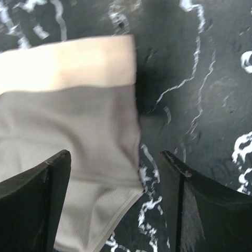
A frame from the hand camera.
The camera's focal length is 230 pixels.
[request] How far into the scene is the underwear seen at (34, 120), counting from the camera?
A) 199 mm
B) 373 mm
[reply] A) 199 mm
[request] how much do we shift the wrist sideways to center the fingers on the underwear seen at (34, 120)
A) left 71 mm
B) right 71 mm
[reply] A) left 71 mm
